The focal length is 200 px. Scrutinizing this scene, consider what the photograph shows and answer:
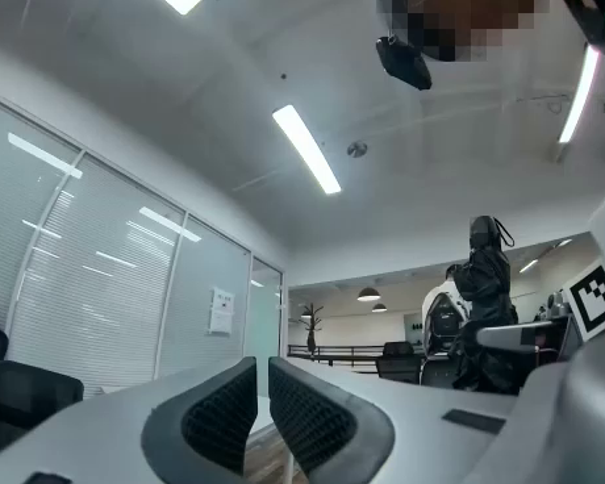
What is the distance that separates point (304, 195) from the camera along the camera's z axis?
9.906 ft

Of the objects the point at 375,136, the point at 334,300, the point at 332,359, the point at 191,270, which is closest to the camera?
the point at 191,270

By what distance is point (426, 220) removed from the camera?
8.754 ft

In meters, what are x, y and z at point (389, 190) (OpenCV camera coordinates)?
(1.387, -0.820, 3.075)

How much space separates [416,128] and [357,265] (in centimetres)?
195.6

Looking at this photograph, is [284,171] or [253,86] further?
[284,171]

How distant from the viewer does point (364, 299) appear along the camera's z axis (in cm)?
399.1

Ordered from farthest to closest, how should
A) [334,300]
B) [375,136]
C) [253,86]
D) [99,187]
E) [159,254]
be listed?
[334,300]
[375,136]
[253,86]
[159,254]
[99,187]

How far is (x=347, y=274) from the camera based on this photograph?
281.6 centimetres

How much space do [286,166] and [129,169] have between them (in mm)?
1844

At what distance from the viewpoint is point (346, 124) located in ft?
7.303

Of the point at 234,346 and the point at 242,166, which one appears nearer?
the point at 234,346

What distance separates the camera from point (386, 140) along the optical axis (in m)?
2.403

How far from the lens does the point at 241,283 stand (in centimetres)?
214.4

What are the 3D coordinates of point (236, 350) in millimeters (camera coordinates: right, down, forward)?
(-679, 1168, 1842)

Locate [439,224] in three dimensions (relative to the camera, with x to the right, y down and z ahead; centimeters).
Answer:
(190.2, -26.5, 256.9)

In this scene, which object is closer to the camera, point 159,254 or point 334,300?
point 159,254

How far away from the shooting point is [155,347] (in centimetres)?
106.7

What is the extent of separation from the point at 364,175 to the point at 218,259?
2.319m

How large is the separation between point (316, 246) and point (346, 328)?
10.638 ft

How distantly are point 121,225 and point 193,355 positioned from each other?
122.4cm

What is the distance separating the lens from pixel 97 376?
634 mm

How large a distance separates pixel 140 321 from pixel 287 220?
9.081 ft
